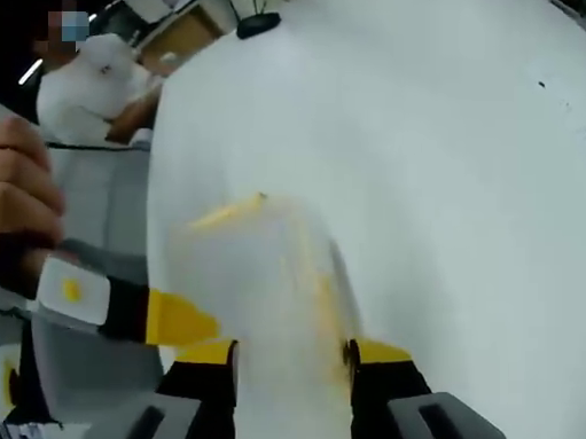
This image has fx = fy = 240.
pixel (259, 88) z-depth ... 304 millimetres.
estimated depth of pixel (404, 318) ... 158 millimetres.
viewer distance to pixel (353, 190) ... 206 millimetres.
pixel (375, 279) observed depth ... 177 millimetres.
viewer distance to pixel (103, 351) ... 197 millimetres.
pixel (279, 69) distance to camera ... 304 millimetres.
